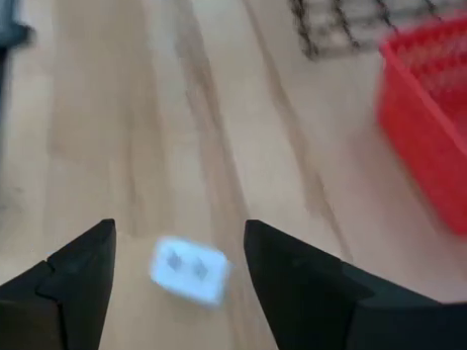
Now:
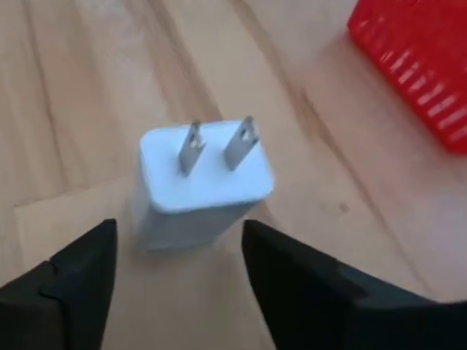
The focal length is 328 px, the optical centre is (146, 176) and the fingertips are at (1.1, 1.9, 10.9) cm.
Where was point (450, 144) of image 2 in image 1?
[455, 227]
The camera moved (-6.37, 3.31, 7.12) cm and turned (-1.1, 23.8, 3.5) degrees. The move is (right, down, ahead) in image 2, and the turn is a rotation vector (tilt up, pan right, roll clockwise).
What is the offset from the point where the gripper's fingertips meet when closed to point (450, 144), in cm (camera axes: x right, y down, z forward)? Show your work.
In image 1: (455, 227)
Lens distortion: small
Corrected for the turn = (455, 227) rotated by (1.1, -23.8, -3.5) degrees = (263, 199)
Disparity in x = 263 - 450 = -187 px
Pixels from centre = 263 - 146 = 117 px
Depth = (focal length · move right - pixels from centre · move ahead) / disparity = (328 · (-6.37) - 117 · 7.12) / (-187) = (-2089.36 - 833.04) / (-187) = -2922.4 / (-187) = 15.6 cm
Right of the camera ≈ 14.6 cm
Down from the camera ≈ -1.6 cm
From the fingertips = (right, down, depth) - fingertips = (14.6, -1.6, 15.6) - (1.1, 1.9, 10.9) = (13.5, -3.5, 4.7) cm
Between the fingers? no
